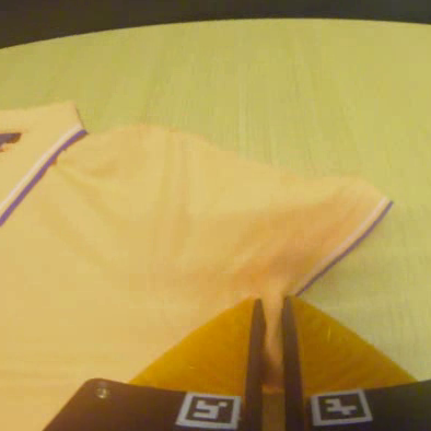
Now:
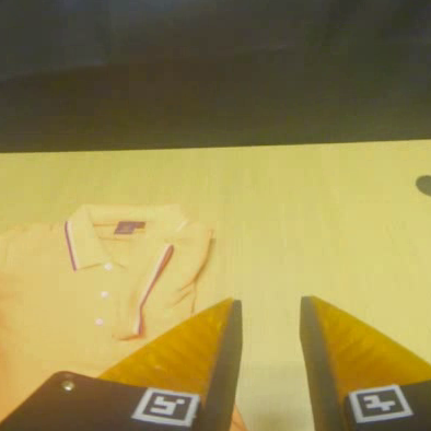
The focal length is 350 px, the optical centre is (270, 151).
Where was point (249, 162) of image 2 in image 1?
[199, 45]
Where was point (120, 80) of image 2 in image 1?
out of view
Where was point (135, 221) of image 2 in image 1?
[8, 133]
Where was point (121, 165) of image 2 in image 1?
[25, 64]
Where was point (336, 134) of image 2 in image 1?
[333, 10]
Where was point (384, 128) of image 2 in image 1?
[403, 7]
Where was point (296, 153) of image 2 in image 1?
[272, 34]
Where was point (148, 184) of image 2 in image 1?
[46, 82]
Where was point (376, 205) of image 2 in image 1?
[404, 106]
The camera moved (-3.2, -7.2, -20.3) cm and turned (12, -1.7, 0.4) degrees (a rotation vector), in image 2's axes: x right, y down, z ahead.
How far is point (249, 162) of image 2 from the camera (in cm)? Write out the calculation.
Same point in image 1: (199, 45)
Lens distortion: too large to triangulate
Depth by eye ≈ 57.6 cm
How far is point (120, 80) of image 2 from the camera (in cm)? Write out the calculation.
Same point in image 1: out of view, so can't triangulate
Depth by eye ≈ 53.4 cm
